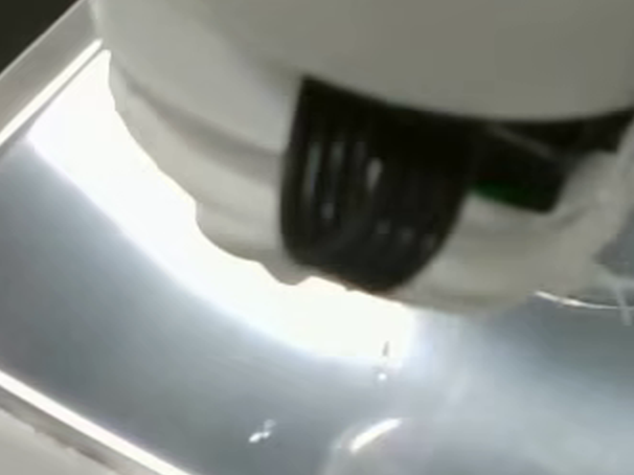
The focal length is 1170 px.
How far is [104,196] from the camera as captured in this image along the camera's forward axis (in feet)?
0.730

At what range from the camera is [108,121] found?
23.5 cm

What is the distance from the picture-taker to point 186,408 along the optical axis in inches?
7.64

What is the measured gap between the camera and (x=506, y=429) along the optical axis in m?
0.197

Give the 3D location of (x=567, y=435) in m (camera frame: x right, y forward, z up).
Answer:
(0.043, 0.197, -0.034)

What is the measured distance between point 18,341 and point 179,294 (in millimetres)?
29

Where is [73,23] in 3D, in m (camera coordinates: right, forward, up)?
(-0.050, 0.249, 0.044)

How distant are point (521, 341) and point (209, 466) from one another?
0.202 feet

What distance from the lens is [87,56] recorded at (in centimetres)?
24.5

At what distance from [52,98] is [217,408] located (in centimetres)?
7.8

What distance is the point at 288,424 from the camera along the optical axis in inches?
7.64

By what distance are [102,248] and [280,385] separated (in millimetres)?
43

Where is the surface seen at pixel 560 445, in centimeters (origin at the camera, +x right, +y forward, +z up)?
(4.1, 19.5, -3.5)

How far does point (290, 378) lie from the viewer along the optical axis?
0.657 ft

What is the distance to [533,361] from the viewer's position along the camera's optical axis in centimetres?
20.7

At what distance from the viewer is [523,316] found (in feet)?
0.701

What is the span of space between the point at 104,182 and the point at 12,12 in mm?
70

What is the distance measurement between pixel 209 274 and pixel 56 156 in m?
0.040
